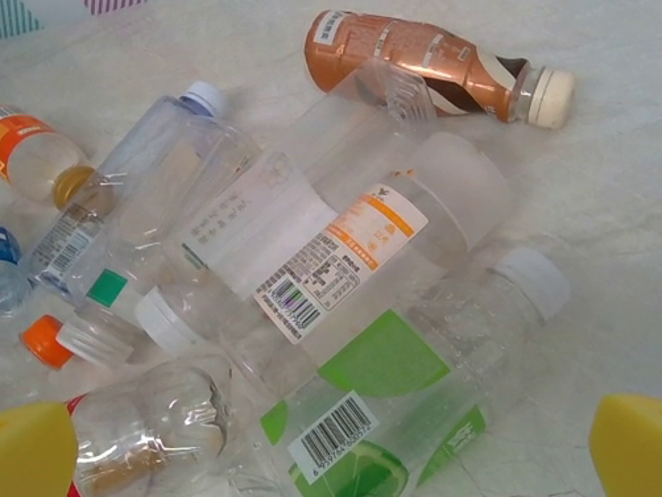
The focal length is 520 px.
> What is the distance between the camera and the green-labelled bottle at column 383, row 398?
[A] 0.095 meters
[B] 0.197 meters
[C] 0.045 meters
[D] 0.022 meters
[B]
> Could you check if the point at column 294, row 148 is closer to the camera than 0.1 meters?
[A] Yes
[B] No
[B]
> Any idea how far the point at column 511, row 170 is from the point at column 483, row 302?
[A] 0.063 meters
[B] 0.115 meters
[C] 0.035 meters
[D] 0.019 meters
[B]
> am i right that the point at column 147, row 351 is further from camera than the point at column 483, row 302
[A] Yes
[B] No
[A]
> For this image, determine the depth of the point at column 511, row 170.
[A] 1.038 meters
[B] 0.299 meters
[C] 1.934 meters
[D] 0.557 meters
[B]
